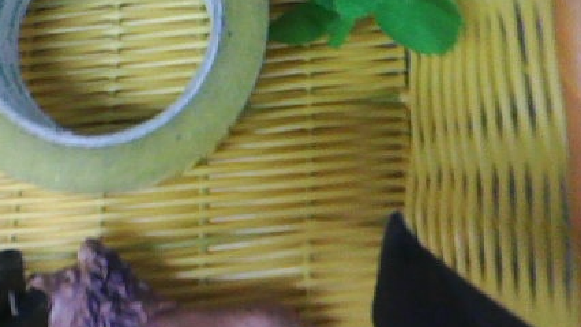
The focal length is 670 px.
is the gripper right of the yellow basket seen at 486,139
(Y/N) N
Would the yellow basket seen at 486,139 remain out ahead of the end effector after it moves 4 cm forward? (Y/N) Y
